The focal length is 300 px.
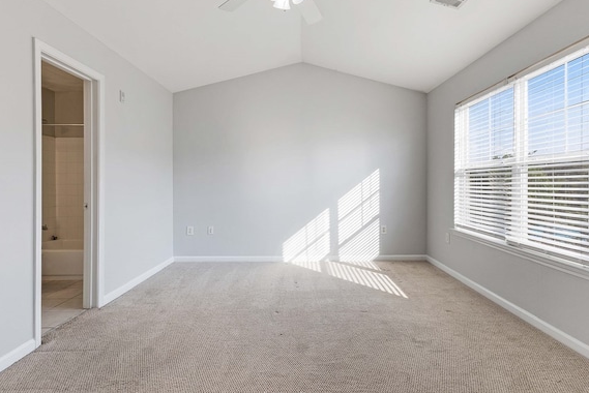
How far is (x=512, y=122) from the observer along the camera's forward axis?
8.77 ft

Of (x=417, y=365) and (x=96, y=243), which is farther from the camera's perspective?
(x=96, y=243)

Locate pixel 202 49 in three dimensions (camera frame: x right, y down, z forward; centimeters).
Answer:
(-104, -168, 341)

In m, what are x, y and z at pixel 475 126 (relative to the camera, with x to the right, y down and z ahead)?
(2.03, -0.78, 3.28)

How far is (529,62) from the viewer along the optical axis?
2.42 metres

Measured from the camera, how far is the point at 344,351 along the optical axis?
209 centimetres

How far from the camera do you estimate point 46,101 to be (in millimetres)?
4385

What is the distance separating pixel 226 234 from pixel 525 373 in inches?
144

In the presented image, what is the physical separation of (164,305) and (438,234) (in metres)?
3.48

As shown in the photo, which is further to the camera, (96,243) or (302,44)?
(302,44)

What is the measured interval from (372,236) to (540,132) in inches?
100

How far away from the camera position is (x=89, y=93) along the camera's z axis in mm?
2878

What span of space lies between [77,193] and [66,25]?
9.65 ft

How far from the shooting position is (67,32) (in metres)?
2.48

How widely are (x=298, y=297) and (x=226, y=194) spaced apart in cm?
204

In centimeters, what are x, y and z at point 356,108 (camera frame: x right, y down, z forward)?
(93, -133, 443)

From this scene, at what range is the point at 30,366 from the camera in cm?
199

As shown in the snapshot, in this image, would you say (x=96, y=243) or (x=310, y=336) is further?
(x=96, y=243)

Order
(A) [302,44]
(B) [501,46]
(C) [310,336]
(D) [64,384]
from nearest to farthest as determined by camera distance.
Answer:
(D) [64,384] → (C) [310,336] → (B) [501,46] → (A) [302,44]

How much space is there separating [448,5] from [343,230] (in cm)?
298

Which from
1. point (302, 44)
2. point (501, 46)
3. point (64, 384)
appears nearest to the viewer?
point (64, 384)

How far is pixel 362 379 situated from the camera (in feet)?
5.89

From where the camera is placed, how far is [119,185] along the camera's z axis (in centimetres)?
320
